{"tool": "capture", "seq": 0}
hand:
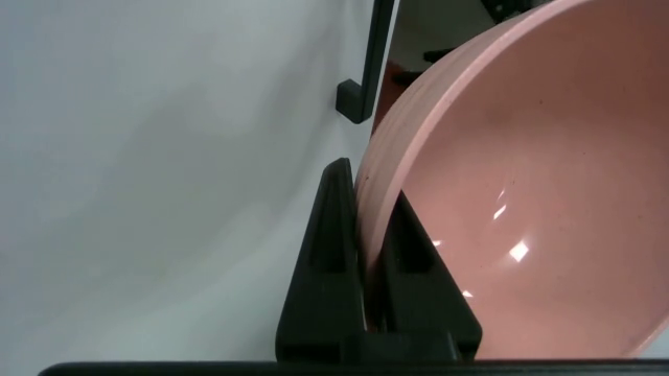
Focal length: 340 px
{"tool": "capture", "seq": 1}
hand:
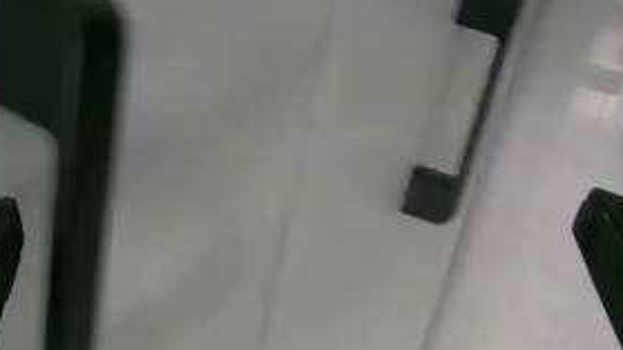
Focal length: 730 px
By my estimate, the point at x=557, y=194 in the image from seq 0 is 0.164m from the camera.
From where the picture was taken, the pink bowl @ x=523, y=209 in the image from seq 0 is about 0.167m away.
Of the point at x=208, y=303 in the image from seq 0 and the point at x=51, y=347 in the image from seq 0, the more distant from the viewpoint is the point at x=208, y=303 in the image from seq 0.
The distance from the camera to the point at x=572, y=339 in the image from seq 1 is 0.489m.
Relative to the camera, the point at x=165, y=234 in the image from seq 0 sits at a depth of 0.163m.
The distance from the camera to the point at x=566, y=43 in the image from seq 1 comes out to 0.461m.
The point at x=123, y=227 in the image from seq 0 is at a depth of 0.144m.
